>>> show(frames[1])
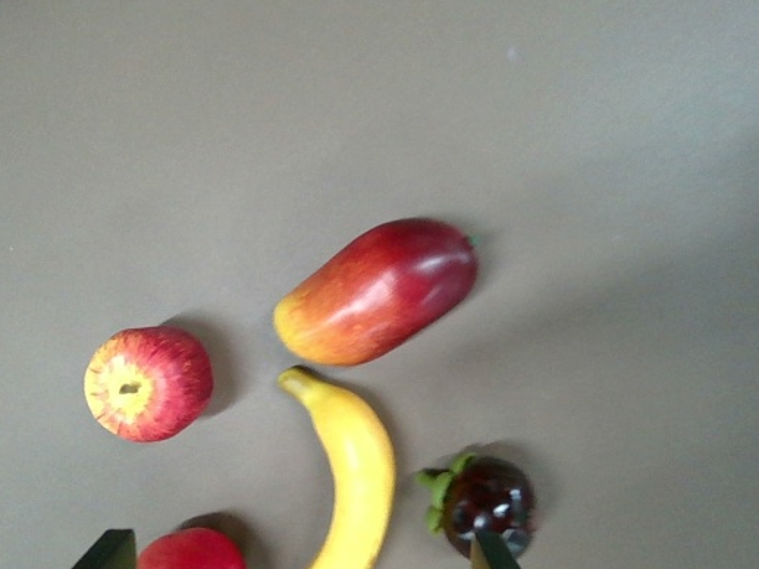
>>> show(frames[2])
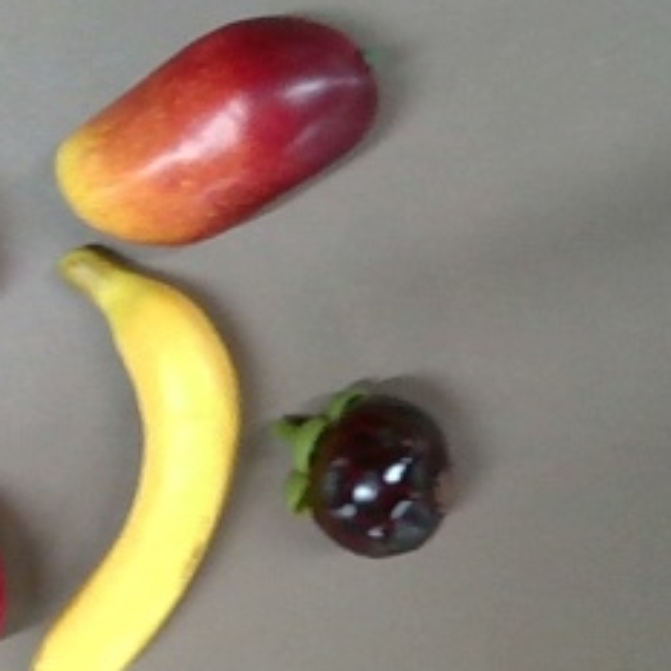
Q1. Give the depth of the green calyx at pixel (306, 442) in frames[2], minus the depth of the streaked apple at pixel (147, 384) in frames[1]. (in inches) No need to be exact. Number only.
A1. 4

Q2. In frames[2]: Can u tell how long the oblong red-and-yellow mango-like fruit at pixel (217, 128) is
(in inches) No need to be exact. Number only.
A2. 5

